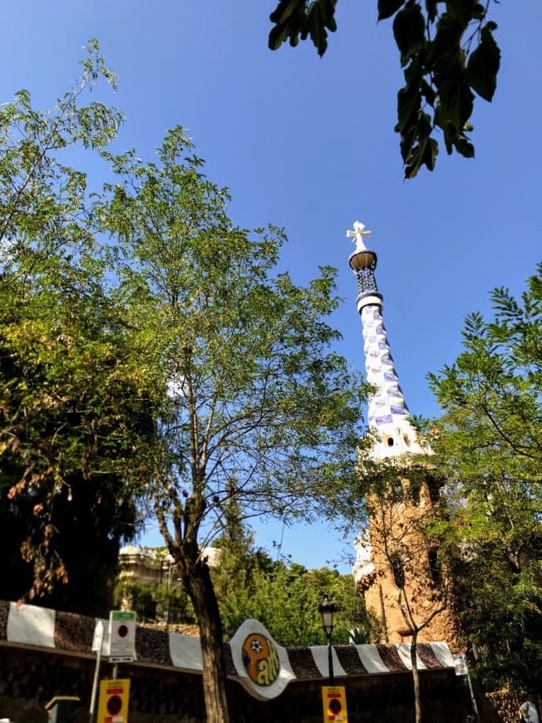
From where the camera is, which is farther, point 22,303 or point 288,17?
point 22,303

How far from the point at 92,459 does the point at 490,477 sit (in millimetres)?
7784

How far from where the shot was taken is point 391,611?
18891 millimetres

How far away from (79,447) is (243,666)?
553cm

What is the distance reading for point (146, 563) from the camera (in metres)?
33.3

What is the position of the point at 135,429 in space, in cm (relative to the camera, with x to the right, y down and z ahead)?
(-224, 112, 923)

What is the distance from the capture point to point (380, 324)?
2575cm

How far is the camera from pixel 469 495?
43.0ft

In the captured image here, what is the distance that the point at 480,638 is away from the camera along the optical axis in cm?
1522

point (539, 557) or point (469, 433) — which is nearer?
point (469, 433)

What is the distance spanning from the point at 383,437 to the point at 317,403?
12805mm

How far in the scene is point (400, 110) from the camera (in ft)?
6.23

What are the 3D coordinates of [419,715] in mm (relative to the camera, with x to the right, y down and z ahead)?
(3302, 7872, 12477)

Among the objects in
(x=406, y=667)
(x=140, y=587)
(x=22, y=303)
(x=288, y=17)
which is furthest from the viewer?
(x=140, y=587)

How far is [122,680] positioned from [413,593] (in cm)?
1300

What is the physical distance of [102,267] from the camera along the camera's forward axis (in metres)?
9.66

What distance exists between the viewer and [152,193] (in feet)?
32.9

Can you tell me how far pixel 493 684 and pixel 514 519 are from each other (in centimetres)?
409

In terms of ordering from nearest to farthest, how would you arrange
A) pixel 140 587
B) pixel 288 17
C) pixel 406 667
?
pixel 288 17 < pixel 406 667 < pixel 140 587

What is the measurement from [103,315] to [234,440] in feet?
10.2

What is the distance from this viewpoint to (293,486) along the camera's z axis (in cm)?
962

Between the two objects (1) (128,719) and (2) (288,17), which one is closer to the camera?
(2) (288,17)

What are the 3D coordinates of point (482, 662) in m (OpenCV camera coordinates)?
(5.81, 8.27, 15.38)
